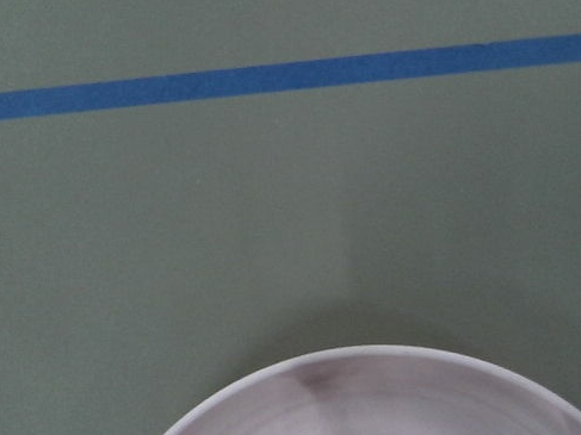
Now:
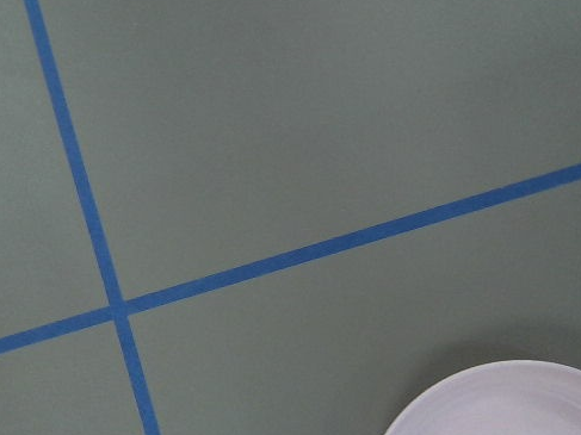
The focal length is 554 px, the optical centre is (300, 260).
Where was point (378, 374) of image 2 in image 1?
[197, 331]
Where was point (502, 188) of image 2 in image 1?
[483, 44]
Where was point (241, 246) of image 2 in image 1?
[2, 58]
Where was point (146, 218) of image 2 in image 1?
out of view
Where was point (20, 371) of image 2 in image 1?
out of view
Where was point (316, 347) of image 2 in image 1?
[99, 263]
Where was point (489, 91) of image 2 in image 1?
out of view
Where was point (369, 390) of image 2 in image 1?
[175, 355]
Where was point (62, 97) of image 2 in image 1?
out of view
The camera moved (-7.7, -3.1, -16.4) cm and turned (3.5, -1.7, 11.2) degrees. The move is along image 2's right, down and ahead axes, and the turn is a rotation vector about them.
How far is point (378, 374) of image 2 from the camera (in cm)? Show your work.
Match in image 1: (197, 331)
Lens distortion: small
Corrected for the turn = (197, 331) rotated by (-3.5, 1.7, -11.2) degrees = (232, 382)
Parallax in x = 232 - 378 = -146 px
Pixels from centre = 232 - 300 = -68 px
Depth = (focal length * move right - pixels from centre * move ahead) / parallax = (554 * (-7.7) - (-68) * (-16.4)) / (-146) = (-4265.8 - 1115.2) / (-146) = -5381 / (-146) = 36.9 cm
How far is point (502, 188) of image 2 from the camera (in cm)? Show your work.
Match in image 1: (483, 44)
Lens distortion: small
Corrected for the turn = (483, 44) rotated by (-3.5, 1.7, -11.2) degrees = (455, 48)
Parallax in y = 48 - 188 = -140 px
Pixels from centre = 48 - 260 = -212 px
Depth = (focal length * move down - pixels from centre * move ahead) / parallax = (554 * (-3.1) - (-212) * (-16.4)) / (-140) = (-1717.4 - 3476.8) / (-140) = -5194.2 / (-140) = 37.1 cm
